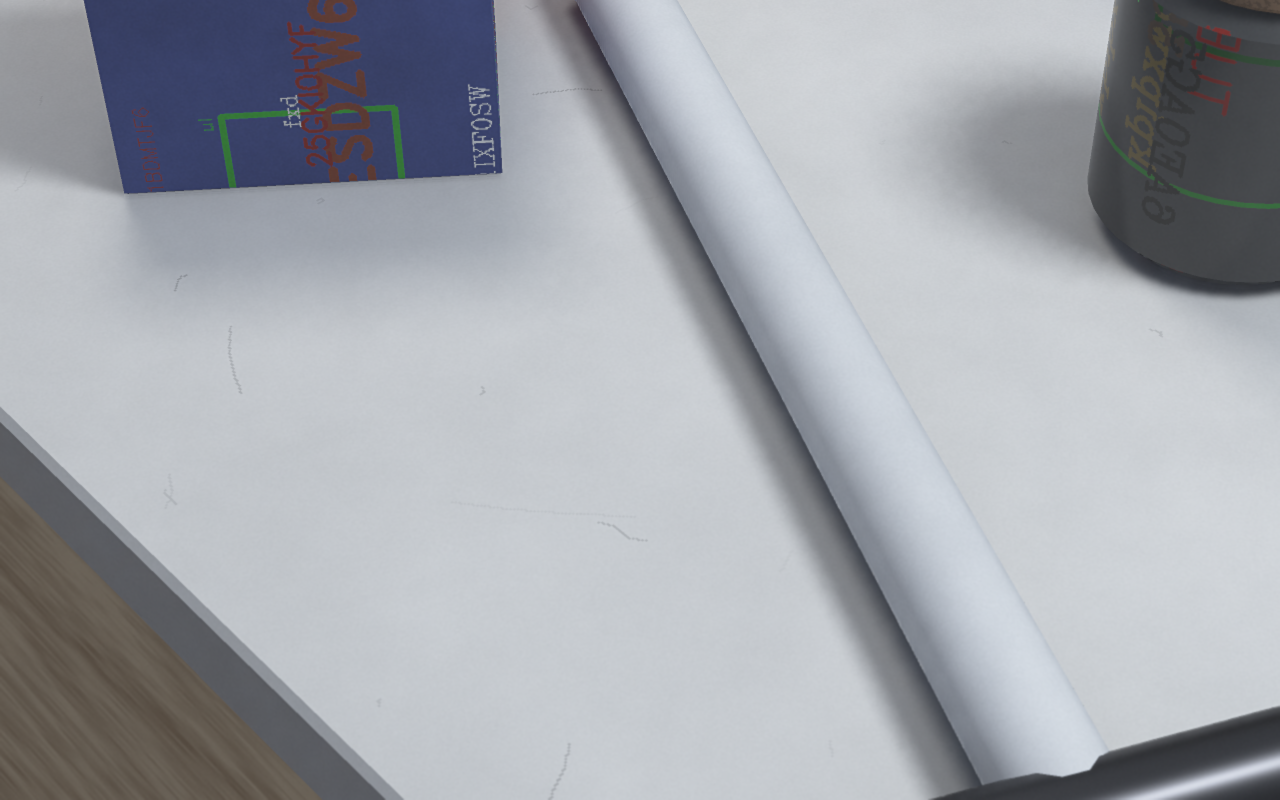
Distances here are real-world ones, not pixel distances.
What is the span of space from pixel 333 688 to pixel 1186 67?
240 millimetres

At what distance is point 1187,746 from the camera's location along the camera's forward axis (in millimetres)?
443

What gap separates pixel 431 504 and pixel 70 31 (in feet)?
0.728

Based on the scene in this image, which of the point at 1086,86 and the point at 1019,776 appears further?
the point at 1086,86

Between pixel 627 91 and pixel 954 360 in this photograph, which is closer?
pixel 954 360

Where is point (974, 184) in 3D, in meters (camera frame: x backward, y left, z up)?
(-0.609, -0.088, 0.057)

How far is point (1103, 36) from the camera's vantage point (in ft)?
2.157

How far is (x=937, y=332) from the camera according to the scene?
568mm

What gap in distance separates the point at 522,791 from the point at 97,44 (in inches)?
8.99

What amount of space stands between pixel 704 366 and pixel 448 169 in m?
0.099

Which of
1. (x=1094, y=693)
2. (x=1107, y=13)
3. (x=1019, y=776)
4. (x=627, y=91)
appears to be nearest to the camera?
(x=1019, y=776)

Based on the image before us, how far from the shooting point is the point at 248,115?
1.954 ft

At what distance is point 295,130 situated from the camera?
0.600m

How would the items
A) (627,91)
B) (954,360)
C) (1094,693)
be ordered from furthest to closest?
1. (627,91)
2. (954,360)
3. (1094,693)

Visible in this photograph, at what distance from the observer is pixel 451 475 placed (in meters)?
0.534

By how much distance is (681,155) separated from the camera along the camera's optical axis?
58.7 centimetres

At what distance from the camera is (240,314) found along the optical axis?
22.66 inches

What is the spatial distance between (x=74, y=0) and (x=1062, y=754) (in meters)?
0.386

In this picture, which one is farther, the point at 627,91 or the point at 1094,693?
the point at 627,91

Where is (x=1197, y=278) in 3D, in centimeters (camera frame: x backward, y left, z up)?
(-57.8, -13.9, 3.0)

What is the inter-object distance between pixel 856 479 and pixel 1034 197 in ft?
0.447

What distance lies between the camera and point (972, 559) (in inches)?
18.86

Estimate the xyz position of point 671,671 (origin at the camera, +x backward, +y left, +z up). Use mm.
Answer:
(-491, -7, -57)
